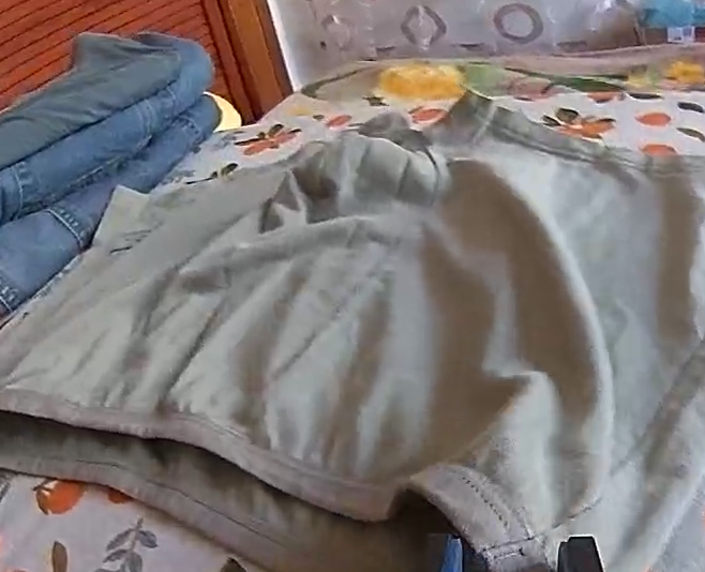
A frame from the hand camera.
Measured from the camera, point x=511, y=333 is 8.9 inches away.
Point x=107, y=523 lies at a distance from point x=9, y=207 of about 11.6 inches.
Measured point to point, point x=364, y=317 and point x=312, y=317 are 0.9 inches apart.
